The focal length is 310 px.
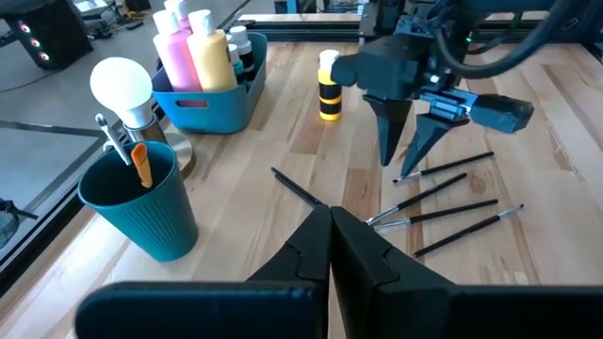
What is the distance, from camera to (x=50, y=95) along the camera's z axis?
8.074ft

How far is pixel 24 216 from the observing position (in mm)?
1290

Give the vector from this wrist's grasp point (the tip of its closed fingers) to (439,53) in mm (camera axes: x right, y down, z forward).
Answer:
(92, -109, 119)

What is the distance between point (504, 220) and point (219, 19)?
12.045 ft

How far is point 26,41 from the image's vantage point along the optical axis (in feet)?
8.738

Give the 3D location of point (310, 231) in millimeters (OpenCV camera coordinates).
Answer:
(2, 16, 84)

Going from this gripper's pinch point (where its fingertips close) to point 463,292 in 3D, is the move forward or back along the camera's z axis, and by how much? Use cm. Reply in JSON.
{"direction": "back", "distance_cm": 7.5}

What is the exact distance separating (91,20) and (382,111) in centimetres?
423.1

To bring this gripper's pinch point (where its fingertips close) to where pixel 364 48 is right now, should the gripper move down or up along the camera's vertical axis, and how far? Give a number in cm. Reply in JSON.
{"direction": "up", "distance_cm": 11.8}

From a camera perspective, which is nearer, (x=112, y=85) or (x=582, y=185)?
(x=112, y=85)

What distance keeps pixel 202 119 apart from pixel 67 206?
0.648ft

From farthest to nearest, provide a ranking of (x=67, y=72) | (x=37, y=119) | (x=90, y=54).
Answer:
(x=90, y=54) → (x=67, y=72) → (x=37, y=119)

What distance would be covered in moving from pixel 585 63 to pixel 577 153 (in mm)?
271

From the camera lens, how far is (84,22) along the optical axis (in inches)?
129.16

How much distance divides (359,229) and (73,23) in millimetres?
3888

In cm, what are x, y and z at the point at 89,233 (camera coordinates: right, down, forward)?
(-24.6, 7.0, 34.9)

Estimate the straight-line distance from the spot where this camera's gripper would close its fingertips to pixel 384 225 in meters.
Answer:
0.229

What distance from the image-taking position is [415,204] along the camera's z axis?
34.1 centimetres

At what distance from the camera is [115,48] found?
3.088m

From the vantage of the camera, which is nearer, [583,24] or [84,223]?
[84,223]

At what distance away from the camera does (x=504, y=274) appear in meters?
0.276

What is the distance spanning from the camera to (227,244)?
0.324 metres

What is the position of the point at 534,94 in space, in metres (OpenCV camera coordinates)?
(0.363, -0.121, 0.473)

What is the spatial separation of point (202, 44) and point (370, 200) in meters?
0.281

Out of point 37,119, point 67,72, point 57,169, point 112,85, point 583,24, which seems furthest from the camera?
point 67,72

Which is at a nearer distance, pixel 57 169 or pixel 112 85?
pixel 112 85

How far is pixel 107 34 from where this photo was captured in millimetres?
3302
